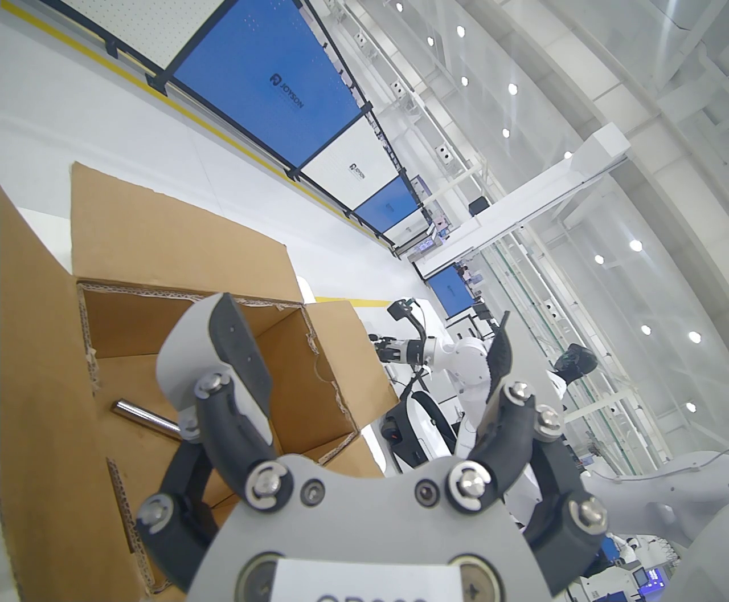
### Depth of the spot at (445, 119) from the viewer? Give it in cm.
601.0 cm

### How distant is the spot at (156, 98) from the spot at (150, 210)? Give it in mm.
2010 mm

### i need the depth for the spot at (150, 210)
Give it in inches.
11.2 in

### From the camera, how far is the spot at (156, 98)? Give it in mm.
1551 mm

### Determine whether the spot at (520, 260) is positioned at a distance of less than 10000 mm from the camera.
yes

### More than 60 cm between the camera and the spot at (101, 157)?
yes

